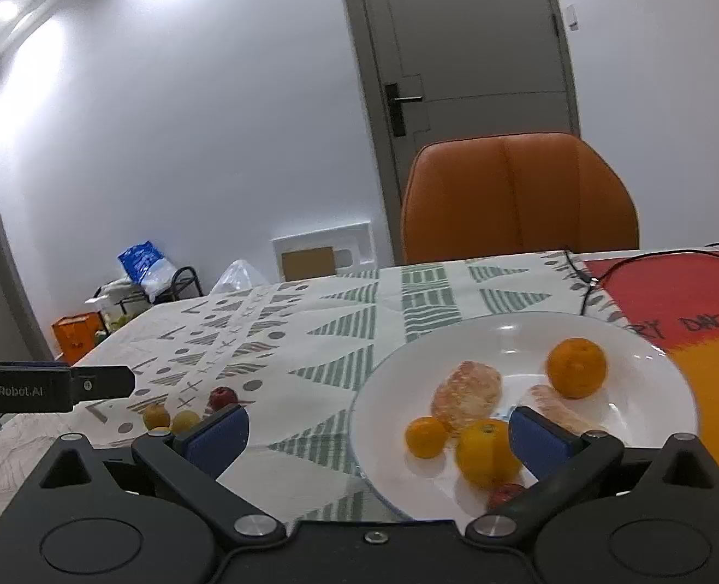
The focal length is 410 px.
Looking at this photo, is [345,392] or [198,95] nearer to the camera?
[345,392]

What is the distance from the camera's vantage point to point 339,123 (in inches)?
64.03

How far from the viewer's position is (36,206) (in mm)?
2003

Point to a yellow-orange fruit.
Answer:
[486, 452]

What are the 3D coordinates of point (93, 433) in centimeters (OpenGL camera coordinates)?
(-26.1, -13.3, -31.7)

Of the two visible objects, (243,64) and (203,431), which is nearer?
(203,431)

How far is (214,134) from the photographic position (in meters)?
1.717

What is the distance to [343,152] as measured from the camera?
5.489 ft

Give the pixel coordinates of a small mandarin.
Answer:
[425, 436]

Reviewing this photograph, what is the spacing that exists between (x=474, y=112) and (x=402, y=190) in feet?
1.499

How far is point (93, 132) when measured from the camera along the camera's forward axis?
5.825ft

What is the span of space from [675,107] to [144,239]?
7.659ft

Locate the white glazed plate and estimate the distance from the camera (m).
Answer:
[654, 387], 0.198 m

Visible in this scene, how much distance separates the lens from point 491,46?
4.602ft

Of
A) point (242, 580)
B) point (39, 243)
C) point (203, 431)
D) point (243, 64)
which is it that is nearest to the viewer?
point (242, 580)

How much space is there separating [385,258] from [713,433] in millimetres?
1658

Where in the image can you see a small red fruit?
(505, 495)

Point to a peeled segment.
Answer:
[556, 411]

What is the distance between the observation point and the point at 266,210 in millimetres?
1821

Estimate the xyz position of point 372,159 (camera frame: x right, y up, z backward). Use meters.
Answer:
(0.052, 0.562, -1.667)

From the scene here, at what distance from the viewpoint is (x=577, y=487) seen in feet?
0.202

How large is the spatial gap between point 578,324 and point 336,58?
5.345 ft
